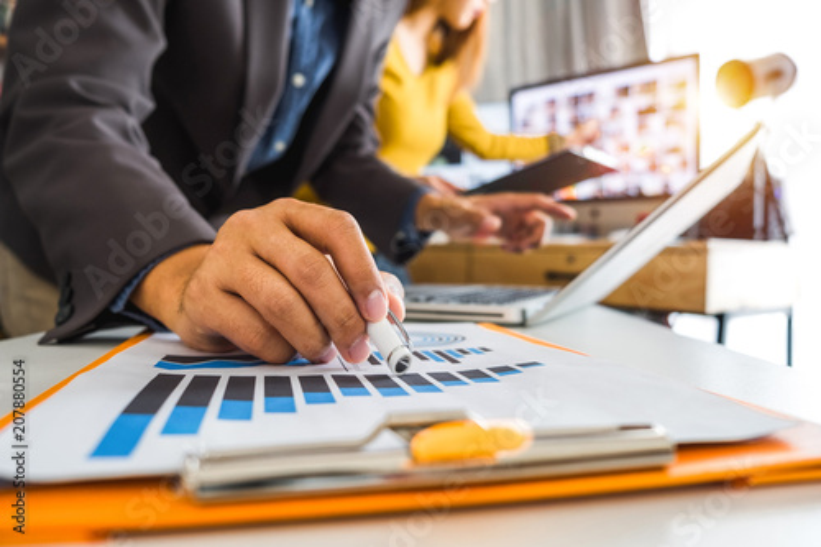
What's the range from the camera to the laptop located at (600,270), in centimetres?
77.1 centimeters

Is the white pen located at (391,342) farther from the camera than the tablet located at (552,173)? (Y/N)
N

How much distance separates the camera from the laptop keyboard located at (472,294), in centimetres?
96.0 centimeters

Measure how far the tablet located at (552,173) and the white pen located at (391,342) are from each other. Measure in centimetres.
49.7 centimeters

